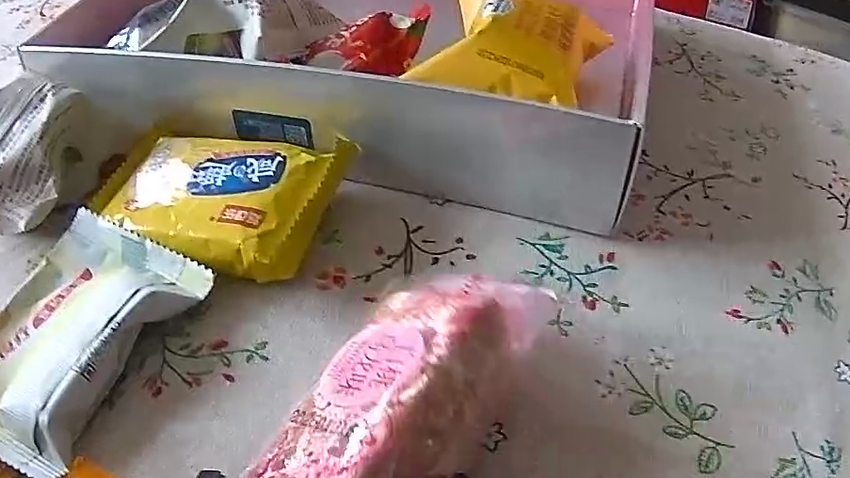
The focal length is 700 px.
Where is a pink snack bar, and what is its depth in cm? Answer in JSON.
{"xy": [383, 409], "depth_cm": 13.3}
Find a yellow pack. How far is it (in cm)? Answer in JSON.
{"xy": [524, 42], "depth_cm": 22.5}
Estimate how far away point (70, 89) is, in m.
0.239
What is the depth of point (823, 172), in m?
0.251
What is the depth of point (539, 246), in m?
0.225
